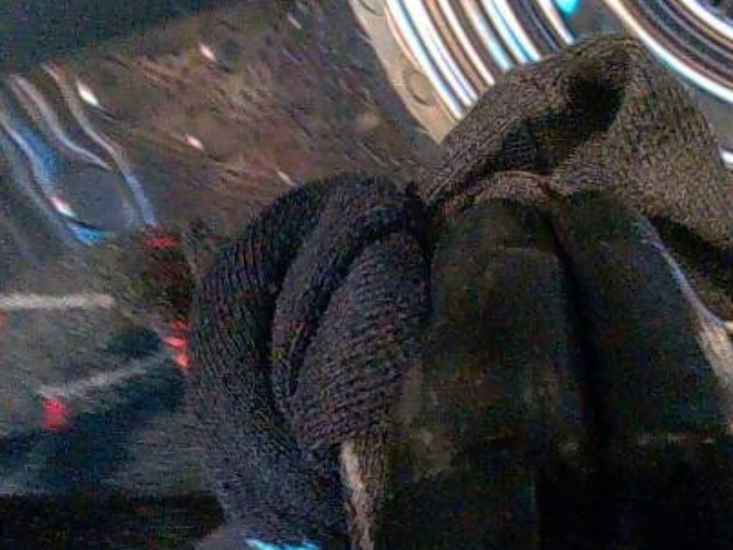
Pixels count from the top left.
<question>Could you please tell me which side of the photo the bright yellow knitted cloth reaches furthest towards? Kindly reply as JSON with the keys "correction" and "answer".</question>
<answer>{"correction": "The knitted cloth is dark, not bright yellow.", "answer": "right"}</answer>
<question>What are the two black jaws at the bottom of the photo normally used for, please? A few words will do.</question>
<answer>Gripping and holding objects</answer>
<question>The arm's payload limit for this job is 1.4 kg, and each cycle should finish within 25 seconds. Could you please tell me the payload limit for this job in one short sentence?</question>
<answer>The payload limit is 1.4 kg.</answer>
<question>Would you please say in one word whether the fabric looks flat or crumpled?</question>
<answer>Crumpled</answer>
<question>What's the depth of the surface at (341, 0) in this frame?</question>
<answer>Approx. 43.6 centimetres.</answer>
